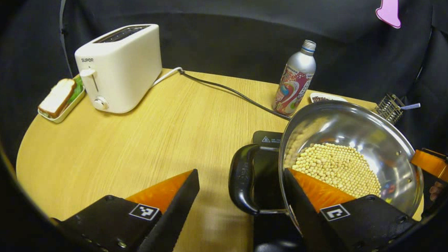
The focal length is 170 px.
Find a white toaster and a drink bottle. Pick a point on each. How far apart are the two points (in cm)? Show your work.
White toaster: at (122, 67), depth ≈ 22.4 cm
Drink bottle: at (296, 79), depth ≈ 29.7 cm
Difference across the image ≈ 31.0 cm
Depth difference = 29.7 - 22.4 = 7.3 cm
Total distance = sqrt(difference across the image^2 + depth difference^2) = sqrt(31.0^2 + 7.3^2) = 31.8 cm
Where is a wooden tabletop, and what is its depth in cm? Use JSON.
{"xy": [133, 148], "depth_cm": 22.3}
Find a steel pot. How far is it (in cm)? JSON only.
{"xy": [371, 142], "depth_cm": 22.1}
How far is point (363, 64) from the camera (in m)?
0.504
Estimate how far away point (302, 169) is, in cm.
18.7
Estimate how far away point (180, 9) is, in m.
0.405
